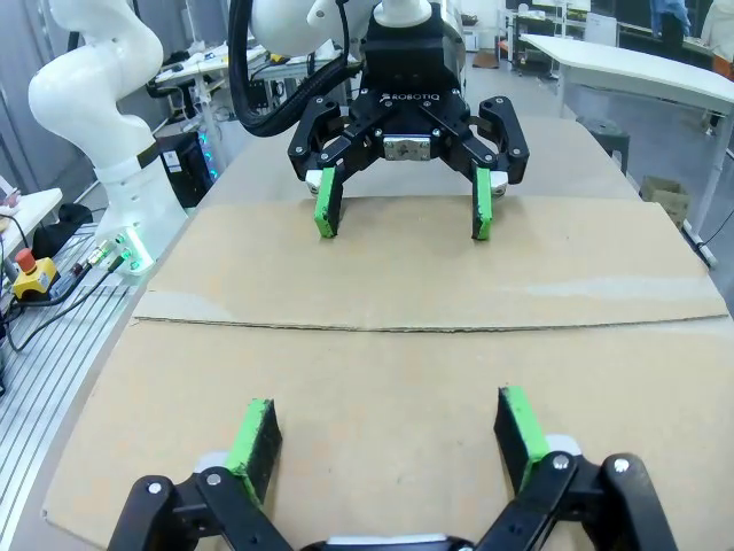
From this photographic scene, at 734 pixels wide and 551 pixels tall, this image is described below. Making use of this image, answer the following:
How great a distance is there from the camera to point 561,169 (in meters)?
0.519

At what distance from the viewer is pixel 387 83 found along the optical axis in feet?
0.869

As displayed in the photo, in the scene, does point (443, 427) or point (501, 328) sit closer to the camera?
point (443, 427)

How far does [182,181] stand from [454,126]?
197.9 cm

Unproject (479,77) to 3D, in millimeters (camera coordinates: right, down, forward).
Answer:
(1186, -2198, 3888)

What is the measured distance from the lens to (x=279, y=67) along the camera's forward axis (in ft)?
5.890

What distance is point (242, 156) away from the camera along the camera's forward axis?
634 millimetres

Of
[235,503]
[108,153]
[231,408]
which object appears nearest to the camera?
[235,503]

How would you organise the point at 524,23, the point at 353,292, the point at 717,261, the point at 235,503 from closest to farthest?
the point at 235,503 < the point at 353,292 < the point at 717,261 < the point at 524,23

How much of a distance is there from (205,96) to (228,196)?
172.3cm

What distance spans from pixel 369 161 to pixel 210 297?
0.478 feet

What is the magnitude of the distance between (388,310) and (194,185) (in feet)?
6.739

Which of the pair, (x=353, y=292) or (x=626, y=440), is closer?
(x=626, y=440)

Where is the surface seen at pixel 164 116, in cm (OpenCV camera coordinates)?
(-212.4, -176.8, 372.2)

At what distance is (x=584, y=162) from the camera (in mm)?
533

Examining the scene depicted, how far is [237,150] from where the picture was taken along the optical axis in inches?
86.67

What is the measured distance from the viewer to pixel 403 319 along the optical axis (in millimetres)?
188

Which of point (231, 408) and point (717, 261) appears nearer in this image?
point (231, 408)

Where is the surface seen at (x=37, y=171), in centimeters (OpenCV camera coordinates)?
(-270.5, -93.3, 252.5)

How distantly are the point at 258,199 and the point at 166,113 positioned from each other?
4.177 metres

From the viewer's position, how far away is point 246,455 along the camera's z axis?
107mm

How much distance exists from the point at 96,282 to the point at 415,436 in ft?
2.357

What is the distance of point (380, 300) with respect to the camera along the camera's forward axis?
0.681ft
